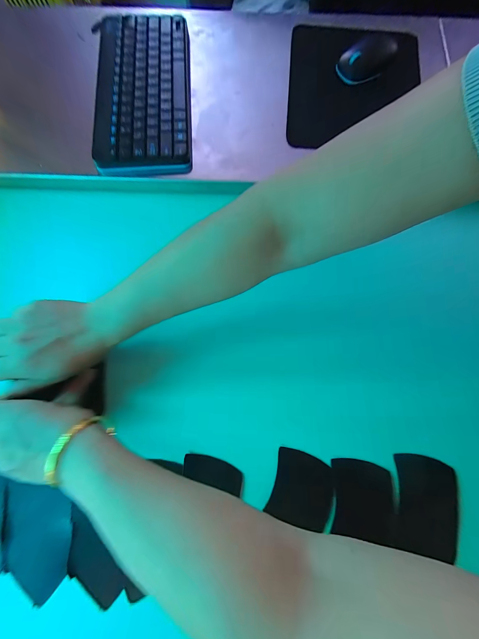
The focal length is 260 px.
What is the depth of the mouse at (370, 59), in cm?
42.1
